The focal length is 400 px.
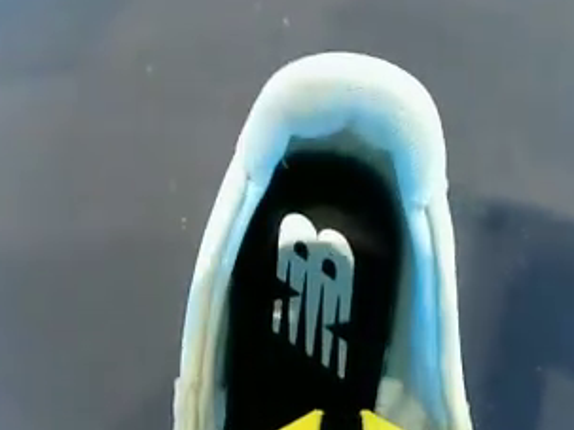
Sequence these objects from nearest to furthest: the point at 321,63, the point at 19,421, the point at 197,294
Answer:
the point at 321,63
the point at 197,294
the point at 19,421

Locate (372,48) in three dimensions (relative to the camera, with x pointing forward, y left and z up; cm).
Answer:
(21.8, -4.7, 10.0)

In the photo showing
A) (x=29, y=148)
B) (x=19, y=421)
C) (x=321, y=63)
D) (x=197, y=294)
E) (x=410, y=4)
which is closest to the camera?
(x=321, y=63)

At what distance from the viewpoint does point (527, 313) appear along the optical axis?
7.13 inches

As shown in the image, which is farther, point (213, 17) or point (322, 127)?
point (213, 17)

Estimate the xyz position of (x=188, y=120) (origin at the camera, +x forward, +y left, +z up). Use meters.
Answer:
(0.206, 0.053, 0.051)

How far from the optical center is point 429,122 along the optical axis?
81 mm

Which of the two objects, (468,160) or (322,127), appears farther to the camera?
(468,160)

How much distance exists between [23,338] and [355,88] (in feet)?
0.686

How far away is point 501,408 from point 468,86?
7.33 inches

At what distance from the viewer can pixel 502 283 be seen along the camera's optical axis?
7.29 inches

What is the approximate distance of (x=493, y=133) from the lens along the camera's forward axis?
206 mm

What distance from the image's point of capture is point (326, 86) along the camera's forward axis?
0.080 metres

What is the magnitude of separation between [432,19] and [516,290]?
0.176 m

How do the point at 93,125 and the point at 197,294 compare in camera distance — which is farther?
the point at 93,125

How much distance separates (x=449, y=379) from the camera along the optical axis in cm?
9.7

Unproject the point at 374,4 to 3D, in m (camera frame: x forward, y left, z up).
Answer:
(0.227, -0.050, 0.137)

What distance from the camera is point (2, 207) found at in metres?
0.196

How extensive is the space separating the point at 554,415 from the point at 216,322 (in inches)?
7.80

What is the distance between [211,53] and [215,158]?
0.219 feet

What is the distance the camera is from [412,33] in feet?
0.727

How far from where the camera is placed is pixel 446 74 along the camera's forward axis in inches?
8.45

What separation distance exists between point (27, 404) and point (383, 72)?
0.230m
